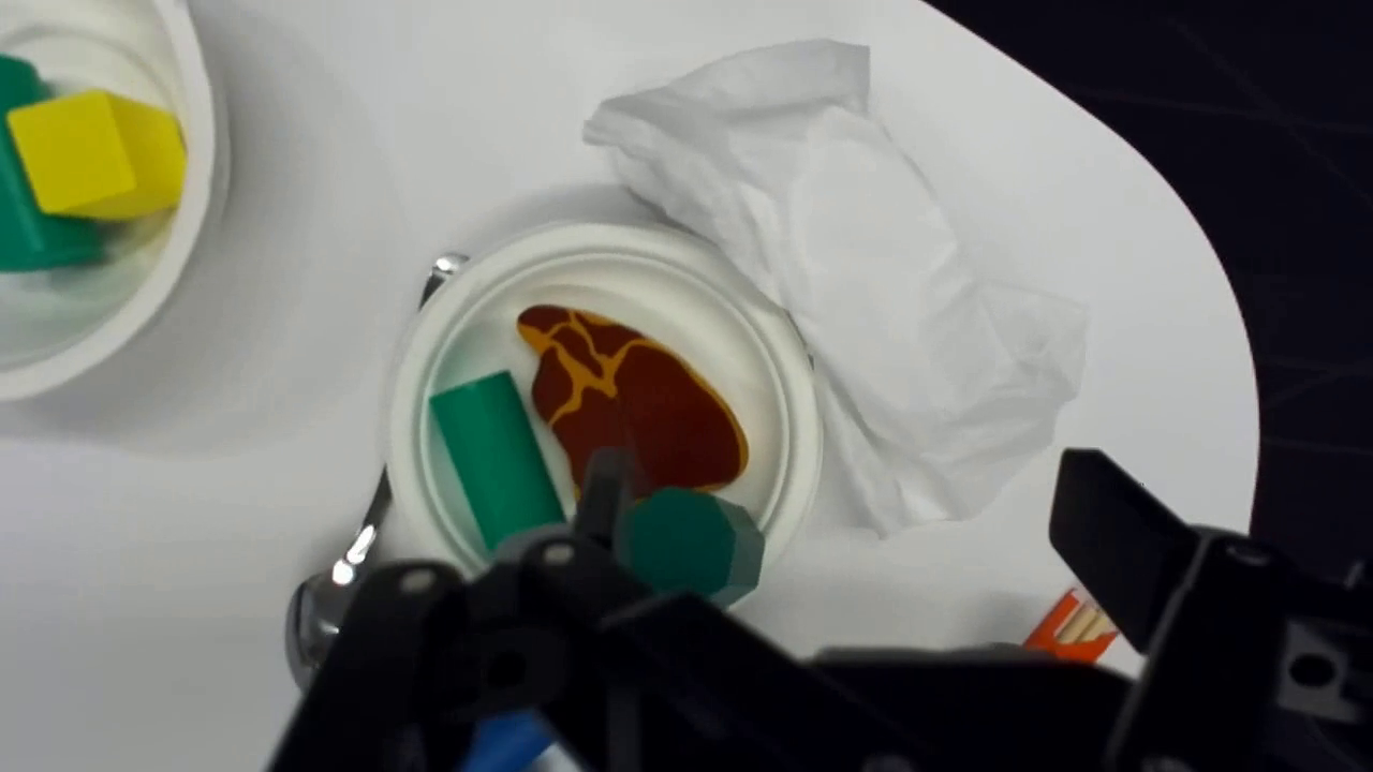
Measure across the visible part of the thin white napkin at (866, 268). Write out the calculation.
True size ≈ 17.7 cm
Endpoints: (714, 63), (1017, 470)
Size in pixels = sqrt((1017 - 714)^2 + (470 - 63)^2) = 507 px
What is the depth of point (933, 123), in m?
0.280
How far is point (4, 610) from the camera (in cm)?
29.3
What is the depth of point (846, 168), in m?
0.249
